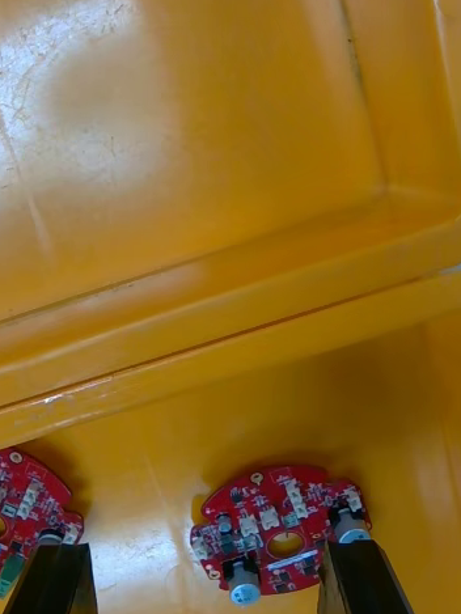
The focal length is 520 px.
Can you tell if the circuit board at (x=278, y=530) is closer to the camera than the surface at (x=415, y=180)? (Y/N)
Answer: N.
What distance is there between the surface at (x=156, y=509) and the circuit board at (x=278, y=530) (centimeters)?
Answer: The distance is about 6.4 centimeters.
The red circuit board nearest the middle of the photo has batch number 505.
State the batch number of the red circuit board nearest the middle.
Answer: 505
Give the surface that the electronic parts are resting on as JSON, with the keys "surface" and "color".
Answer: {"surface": "plastic bin", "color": "yellow-orange"}
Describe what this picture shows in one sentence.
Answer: Two red circuit boards, one cut off by the left edge, lie in a yellow-orange plastic bin near two dark gripper fingers, with another empty bin section above.
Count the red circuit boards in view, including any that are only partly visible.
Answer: Two
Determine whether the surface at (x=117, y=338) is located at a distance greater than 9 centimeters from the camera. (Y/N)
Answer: Y.
